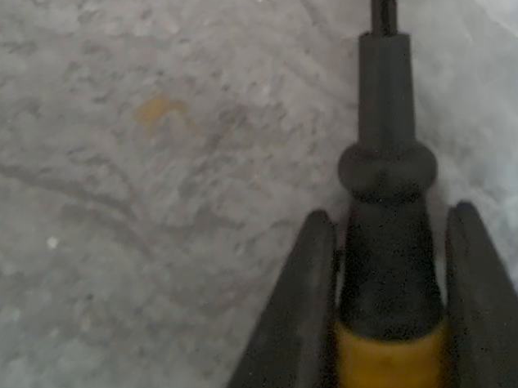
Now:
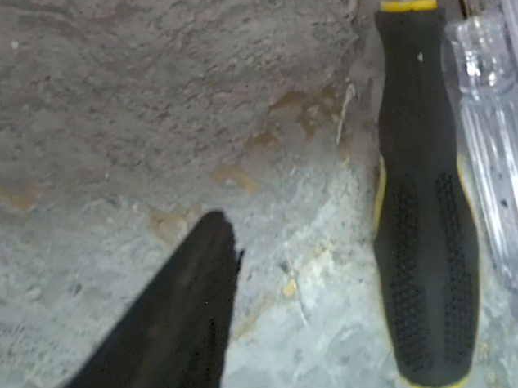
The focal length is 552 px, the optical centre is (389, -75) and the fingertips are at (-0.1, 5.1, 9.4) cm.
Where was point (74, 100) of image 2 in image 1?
[120, 334]
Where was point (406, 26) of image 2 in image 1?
out of view
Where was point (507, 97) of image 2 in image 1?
out of view
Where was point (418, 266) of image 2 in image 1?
out of view
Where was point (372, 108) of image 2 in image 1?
out of view
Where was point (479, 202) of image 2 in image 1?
out of view
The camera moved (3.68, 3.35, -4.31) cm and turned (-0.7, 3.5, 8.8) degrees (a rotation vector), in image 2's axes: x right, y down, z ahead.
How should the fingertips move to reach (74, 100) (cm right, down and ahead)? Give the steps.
In image 1: (120, 334)
Lens distortion: small
With the camera's turn undone = (120, 334) rotated by (0.7, -3.5, -8.8) degrees = (147, 375)
Parallax in y = 375 − 100 = 275 px
Pixels from centre = 375 − (-75) = 450 px
Depth = (focal length × move down − pixels from centre × move ahead) ÷ parallax = (552 × 3.35 − 450 × (-4.31)) ÷ 275 = (1849.2 − (-1939.5)) ÷ 275 = 3788.7 ÷ 275 = 13.8 cm
Right of the camera ≈ -7.9 cm
Down from the camera ≈ 4.1 cm
Offset = (right, down, depth) − fingertips = (-7.9, 4.1, 13.8) − (-0.1, 5.1, 9.4) = (-7.8, -1.0, 4.4) cm
Would the fingertips close on that exact spot? no
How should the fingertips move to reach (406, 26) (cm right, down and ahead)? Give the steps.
In image 1: out of view, so can't triangulate
Estimated depth ≈ 13.2 cm
Right of the camera = (x − centre x) × depth ÷ focal length = (406 − 389) × 13.2 ÷ 552 = 0.4 cm
Down from the camera = (y − centre y) × depth ÷ focal length = (26 − (-75)) × 13.2 ÷ 552 = 2.4 cm
Offset = (right, down, depth) − fingertips = (0.4, 2.4, 13.2) − (-0.1, 5.1, 9.4) = (0.5, -2.7, 3.8) cm
Would the fingertips close on that exact spot? no
